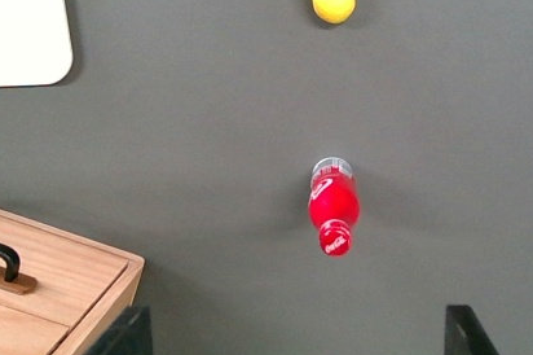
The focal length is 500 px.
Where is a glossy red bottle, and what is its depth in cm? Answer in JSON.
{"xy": [334, 200], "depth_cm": 48.5}
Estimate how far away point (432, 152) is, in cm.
60.4
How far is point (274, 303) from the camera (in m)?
0.642
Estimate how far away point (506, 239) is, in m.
0.630
